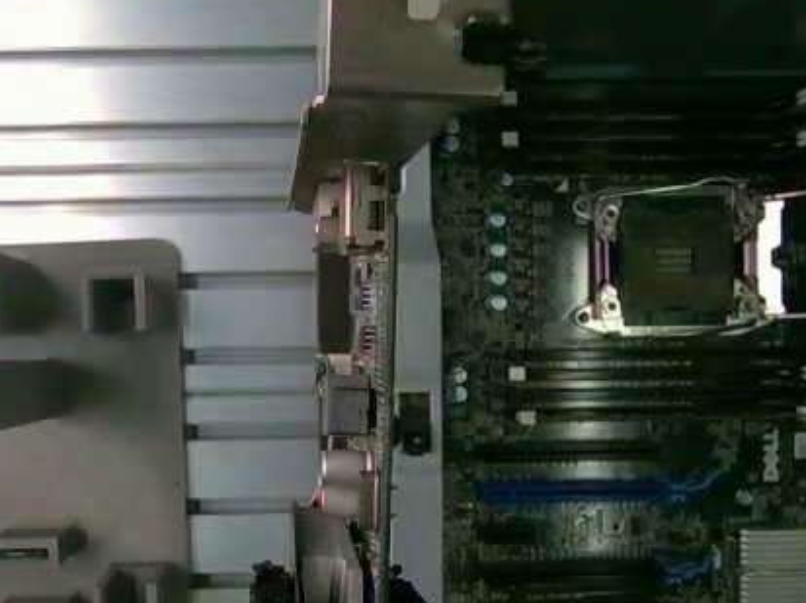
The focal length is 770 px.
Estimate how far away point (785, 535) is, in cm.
38.2
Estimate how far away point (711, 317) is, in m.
0.39
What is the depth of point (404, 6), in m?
0.10
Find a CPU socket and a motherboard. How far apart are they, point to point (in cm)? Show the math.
CPU socket: at (672, 270), depth ≈ 38.5 cm
Motherboard: at (684, 328), depth ≈ 38.6 cm
Offset across the image ≈ 3.0 cm
Depth offset = 38.6 - 38.5 = 0.1 cm
Straight-line distance = √(offset across the image² + depth offset²) = √(3.0² + 0.1²) = 3.0 cm
